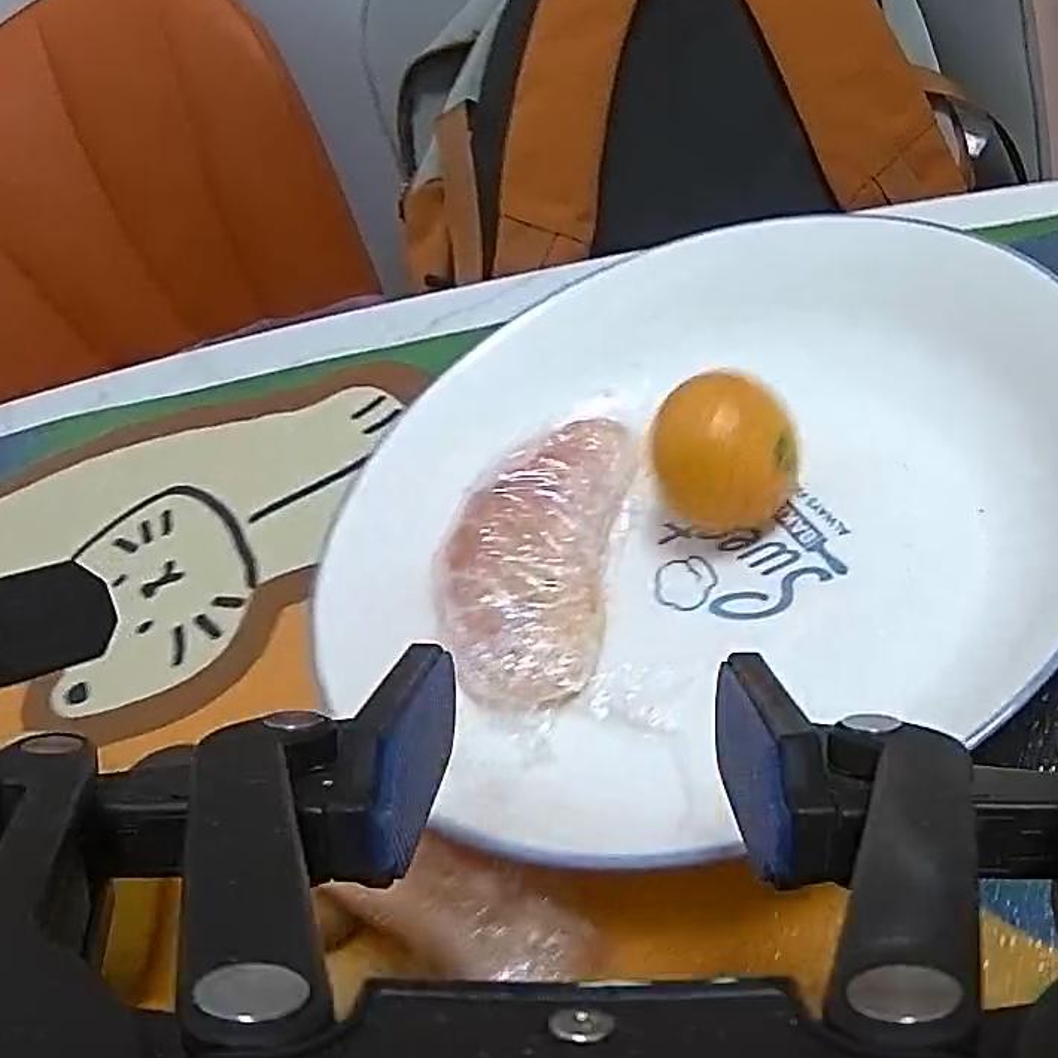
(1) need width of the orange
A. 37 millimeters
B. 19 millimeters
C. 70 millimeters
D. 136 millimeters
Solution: A. 37 millimeters
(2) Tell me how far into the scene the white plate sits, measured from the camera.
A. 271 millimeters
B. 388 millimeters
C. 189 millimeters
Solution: A. 271 millimeters
